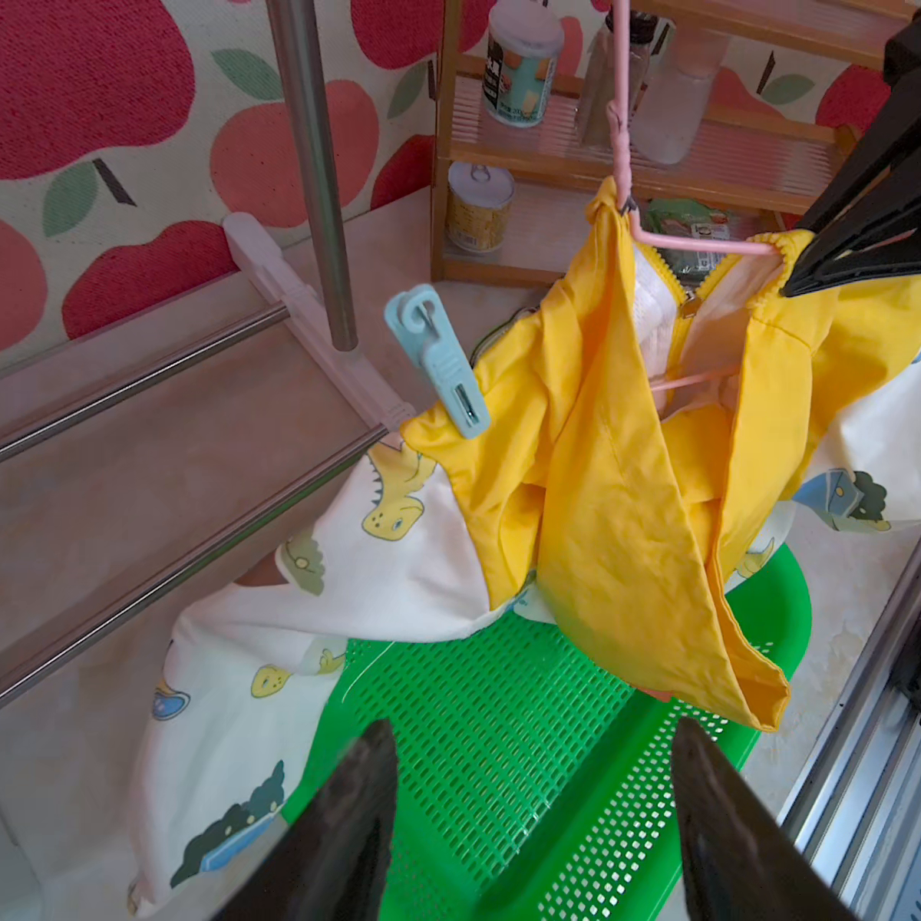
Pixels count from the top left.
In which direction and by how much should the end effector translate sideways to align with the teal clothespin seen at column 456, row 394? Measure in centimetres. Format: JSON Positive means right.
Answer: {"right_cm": -2.9}
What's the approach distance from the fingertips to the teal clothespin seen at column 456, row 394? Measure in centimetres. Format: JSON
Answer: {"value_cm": 11.4}
